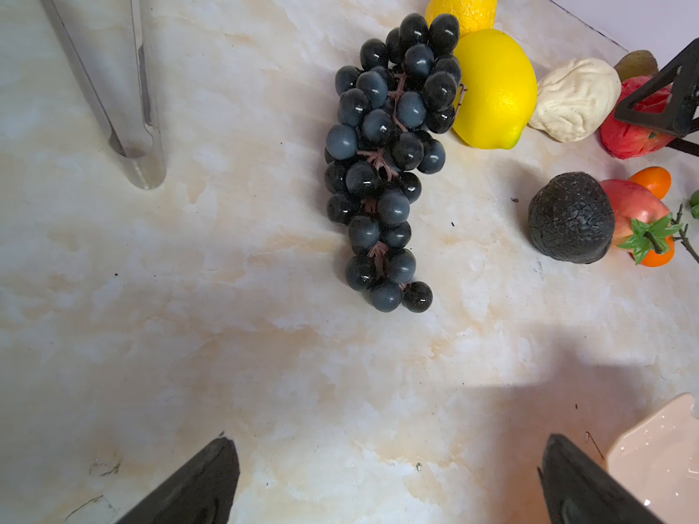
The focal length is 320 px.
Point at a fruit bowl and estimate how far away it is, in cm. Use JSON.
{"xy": [698, 467], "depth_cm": 22.6}
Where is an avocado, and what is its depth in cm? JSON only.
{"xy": [570, 214], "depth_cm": 22.3}
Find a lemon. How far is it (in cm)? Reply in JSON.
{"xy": [497, 70], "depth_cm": 21.4}
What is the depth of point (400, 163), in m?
0.171
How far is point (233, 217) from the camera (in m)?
0.172
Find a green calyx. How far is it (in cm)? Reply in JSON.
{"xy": [647, 240], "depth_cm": 28.0}
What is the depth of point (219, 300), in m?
0.159
